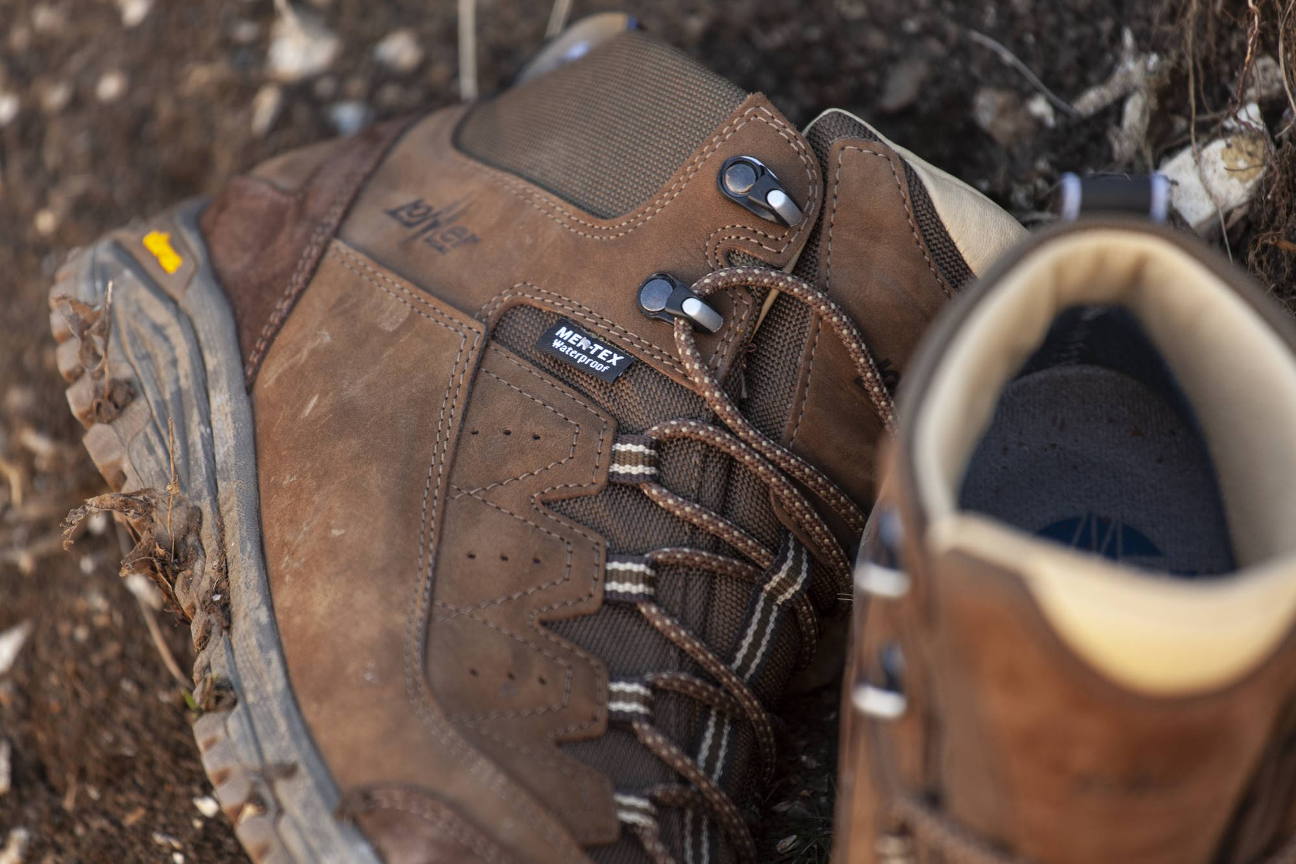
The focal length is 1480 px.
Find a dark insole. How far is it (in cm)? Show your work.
Location: (1100, 471)
Endpoints: (994, 422), (1227, 531)
Size in the image = √((1227 - 994)² + (531 - 422)²) = 257 px
Real size ≈ 6.5 cm
Depth = focal length × real size / size in the image = 1480 × 6.5 / 257 = 37.4 cm
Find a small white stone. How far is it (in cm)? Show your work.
Location: (1217, 175)
Endpoints: (1174, 208), (1263, 142)
Size in the image = √((1263 - 1174)² + (208 - 142)²) = 111 px
Real size ≈ 3.5 cm
Depth = focal length × real size / size in the image = 1480 × 3.5 / 111 = 46.7 cm
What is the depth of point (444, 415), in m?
0.410
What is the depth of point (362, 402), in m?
0.418
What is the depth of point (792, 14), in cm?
55.9
